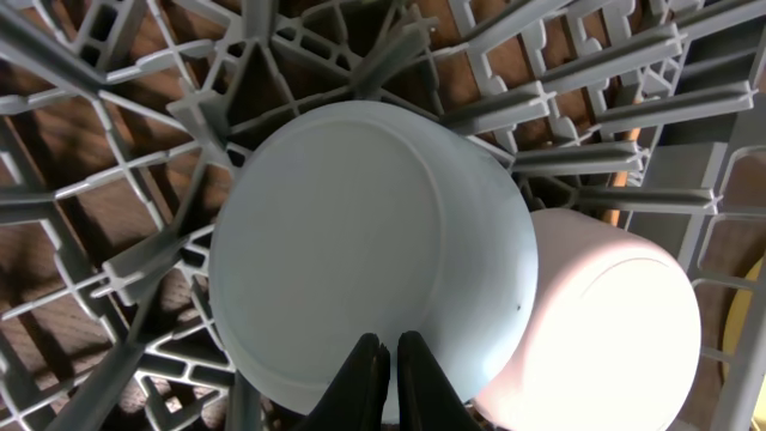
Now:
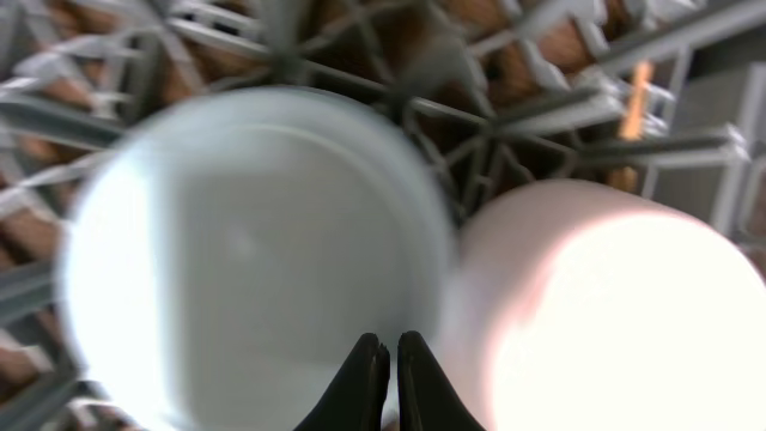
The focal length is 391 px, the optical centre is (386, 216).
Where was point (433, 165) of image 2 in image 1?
hidden
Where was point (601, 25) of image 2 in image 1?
[604, 94]
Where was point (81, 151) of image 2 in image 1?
[171, 139]
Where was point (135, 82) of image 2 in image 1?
[229, 84]
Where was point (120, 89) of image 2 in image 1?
[214, 88]
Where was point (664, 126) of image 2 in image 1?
[642, 179]
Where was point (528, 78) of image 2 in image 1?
[546, 126]
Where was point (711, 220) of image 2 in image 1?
[678, 257]
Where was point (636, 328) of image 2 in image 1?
[642, 330]
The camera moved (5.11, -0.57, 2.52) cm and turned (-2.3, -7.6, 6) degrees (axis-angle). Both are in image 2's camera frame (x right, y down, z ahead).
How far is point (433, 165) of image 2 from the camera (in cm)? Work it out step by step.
In image 1: hidden, so can't triangulate
Estimated depth ≈ 18.6 cm
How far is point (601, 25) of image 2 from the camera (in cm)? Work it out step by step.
In image 1: (604, 94)
Lens distortion: small
Without the rotation = (604, 94) rotated by (2.3, 7.6, -6) degrees = (665, 37)
Parallax in x = 665 − 601 = 64 px
Pixels from centre = 665 − 386 = 279 px
Depth = (focal length × move right − pixels from centre × move ahead) / parallax = (391 × 5.11 − 279 × 2.52) / 64 = (1998.01 − 703.08) / 64 = 1294.93 / 64 = 20.2 cm
